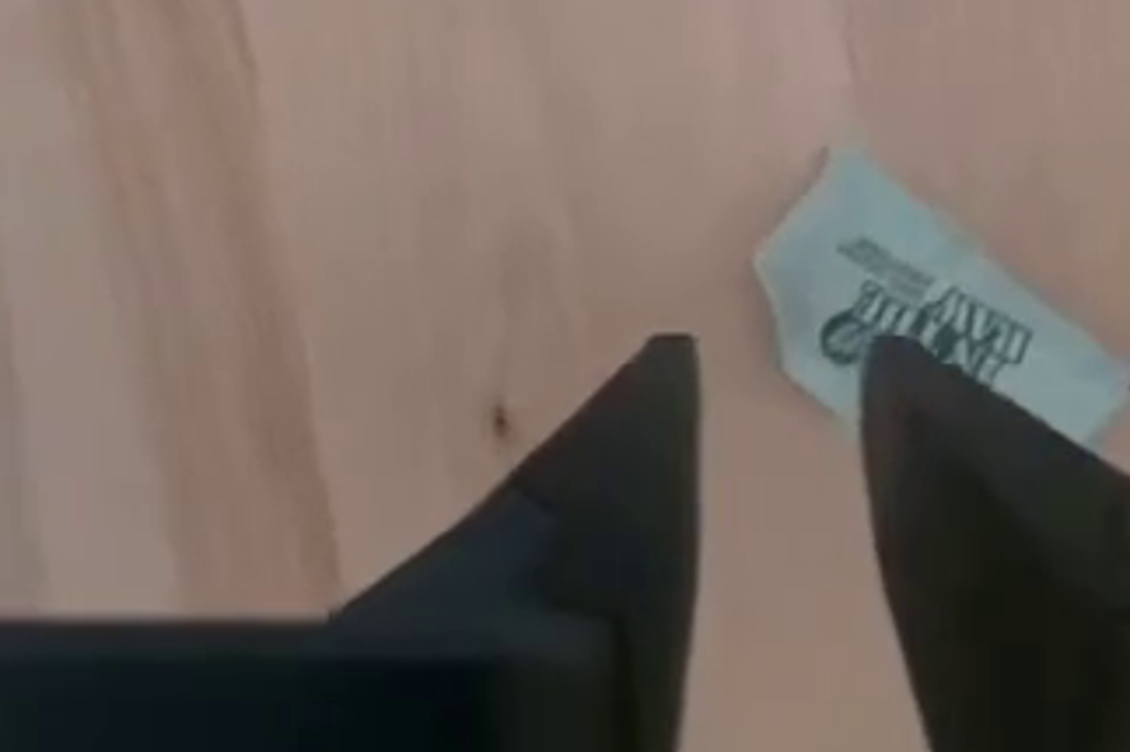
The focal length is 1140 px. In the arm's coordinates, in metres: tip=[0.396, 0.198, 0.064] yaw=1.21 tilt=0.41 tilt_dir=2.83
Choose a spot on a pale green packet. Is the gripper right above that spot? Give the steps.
Pale green packet: pixel (869, 264)
Spot straight below the gripper: (732, 348)
Error right in the picture ≈ 0.022 m
Error up in the picture ≈ 0.014 m
Picture right, in the arm's axes = (cos(yaw), sin(yaw)) = (cos(1.21), sin(1.21)) = (0.353, 0.936)
Picture up, in the arm's axes = (-sin(yaw), cos(yaw)) = (-0.936, 0.353)
Move = error right × picture right + error up × picture up = 0.022 × (0.353, 0.936) + 0.014 × (-0.936, 0.353) = (-0.005, 0.026) m
Goal = tip + move = (0.396, 0.198) + (-0.005, 0.026) = (0.391, 0.224) m
Distance to move = √((-0.005)² + 0.026²) = 0.026 m
Lined up (within 0.02 m)? 0.026 ≥ 0.02, so no
